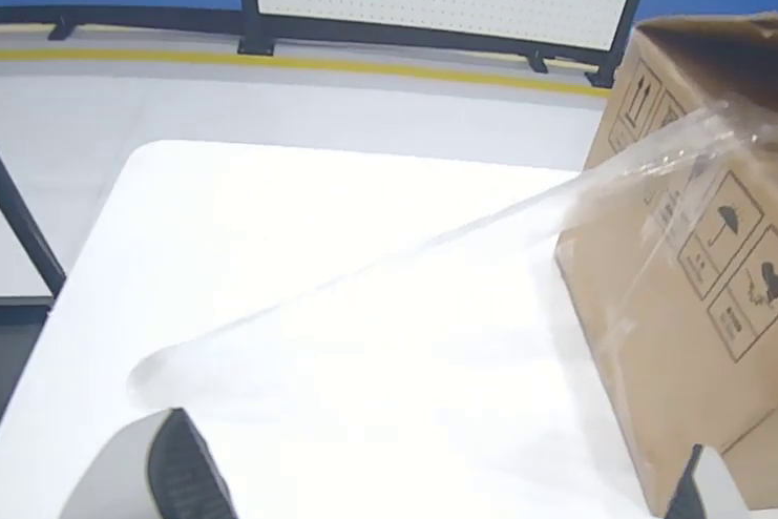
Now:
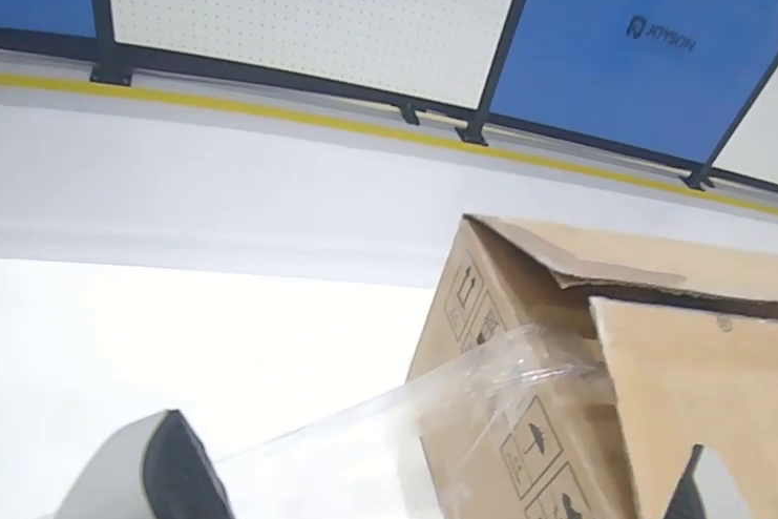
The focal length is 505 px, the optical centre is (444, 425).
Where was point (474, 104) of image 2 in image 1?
[606, 45]
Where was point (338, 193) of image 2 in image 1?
[466, 143]
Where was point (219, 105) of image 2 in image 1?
[352, 66]
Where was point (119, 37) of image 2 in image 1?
[262, 8]
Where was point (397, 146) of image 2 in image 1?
[525, 94]
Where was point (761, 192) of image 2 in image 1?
out of view
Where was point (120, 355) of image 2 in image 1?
[284, 216]
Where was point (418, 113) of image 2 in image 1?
[546, 61]
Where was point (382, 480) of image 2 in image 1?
[533, 332]
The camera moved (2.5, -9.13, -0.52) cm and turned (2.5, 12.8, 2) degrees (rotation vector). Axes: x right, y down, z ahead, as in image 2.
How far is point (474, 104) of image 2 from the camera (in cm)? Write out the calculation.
Match in image 1: (606, 45)
Lens distortion: too large to triangulate
Estimated depth ≈ 230.3 cm
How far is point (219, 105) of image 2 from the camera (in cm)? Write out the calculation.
Match in image 1: (352, 66)
Lens distortion: too large to triangulate
Estimated depth ≈ 190.9 cm
